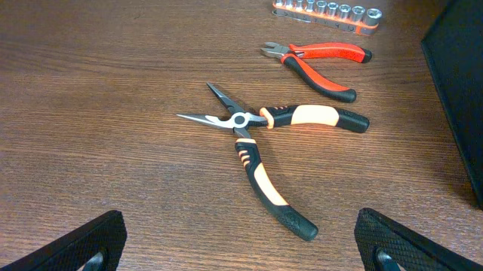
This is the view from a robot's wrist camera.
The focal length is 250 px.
Tell me how far the end effector's fingertips are from the orange-and-black long-nose pliers near (281, 116). [centimetres] Answer: Approx. 13.0 cm.
